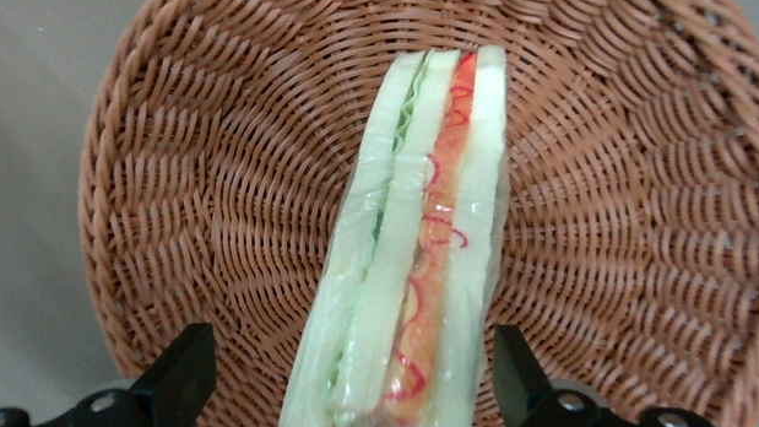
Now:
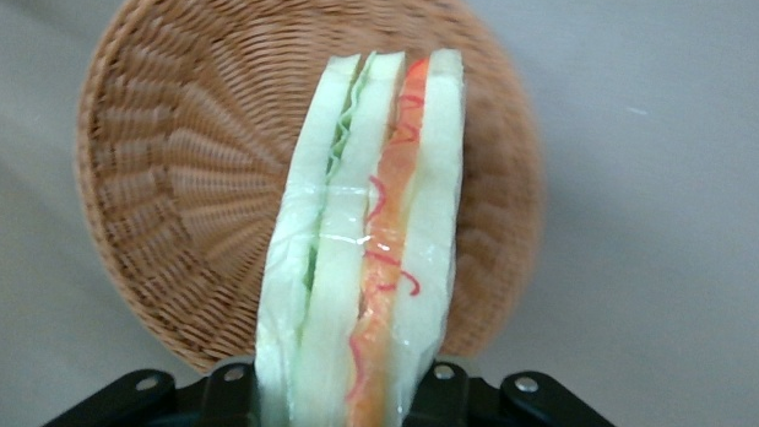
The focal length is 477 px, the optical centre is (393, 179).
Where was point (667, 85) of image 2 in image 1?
out of view
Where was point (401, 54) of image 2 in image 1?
moved
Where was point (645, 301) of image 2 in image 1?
out of view
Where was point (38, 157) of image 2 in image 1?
[25, 84]
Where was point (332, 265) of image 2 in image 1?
moved
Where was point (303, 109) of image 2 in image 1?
hidden
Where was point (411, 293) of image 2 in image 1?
moved
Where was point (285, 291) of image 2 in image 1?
moved
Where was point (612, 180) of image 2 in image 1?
out of view
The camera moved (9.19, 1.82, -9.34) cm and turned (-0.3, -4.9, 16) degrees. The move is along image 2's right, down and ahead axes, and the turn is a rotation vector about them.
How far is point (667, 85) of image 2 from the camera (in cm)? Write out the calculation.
Same point in image 1: out of view, so can't triangulate
Estimated depth ≈ 28.1 cm
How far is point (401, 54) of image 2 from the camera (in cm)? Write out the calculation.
Same point in image 1: it moved, so can't triangulate
Estimated depth ≈ 17.5 cm
